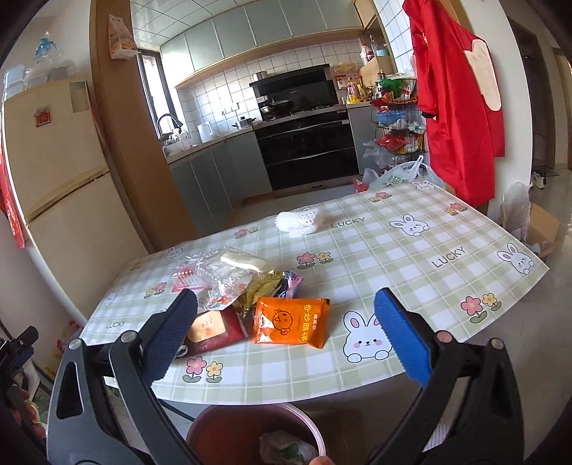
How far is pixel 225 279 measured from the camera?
1.205 ft

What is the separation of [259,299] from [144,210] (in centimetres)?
82.8

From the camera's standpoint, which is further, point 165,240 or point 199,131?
point 199,131

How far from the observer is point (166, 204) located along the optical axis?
1023 millimetres

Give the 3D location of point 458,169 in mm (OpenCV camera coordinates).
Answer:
(675, -235, 649)

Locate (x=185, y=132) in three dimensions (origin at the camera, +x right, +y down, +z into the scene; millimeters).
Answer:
(-1249, -1188, 2311)

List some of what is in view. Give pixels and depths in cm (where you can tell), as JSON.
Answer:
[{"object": "black stove", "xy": [307, 143], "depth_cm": 200.9}, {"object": "pink bin", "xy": [250, 433]}, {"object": "orange snack packet", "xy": [290, 324], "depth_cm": 31.5}, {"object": "dark red packet", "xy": [215, 327], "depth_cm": 33.4}, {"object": "gold wrapper", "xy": [259, 286], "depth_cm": 37.3}, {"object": "red apron", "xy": [454, 100], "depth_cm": 48.3}]

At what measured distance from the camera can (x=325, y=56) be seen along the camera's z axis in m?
1.940

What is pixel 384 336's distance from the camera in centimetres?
26.9

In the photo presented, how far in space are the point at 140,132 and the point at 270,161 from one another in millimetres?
1426

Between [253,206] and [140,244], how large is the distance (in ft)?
4.778

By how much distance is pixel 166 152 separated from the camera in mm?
1883

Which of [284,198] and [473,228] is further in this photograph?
[284,198]

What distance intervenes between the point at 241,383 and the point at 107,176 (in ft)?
3.122

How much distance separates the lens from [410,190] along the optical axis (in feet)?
2.089

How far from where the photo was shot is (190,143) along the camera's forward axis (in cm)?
240.4

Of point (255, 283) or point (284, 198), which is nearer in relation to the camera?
point (255, 283)

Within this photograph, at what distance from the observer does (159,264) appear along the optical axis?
65.0 cm
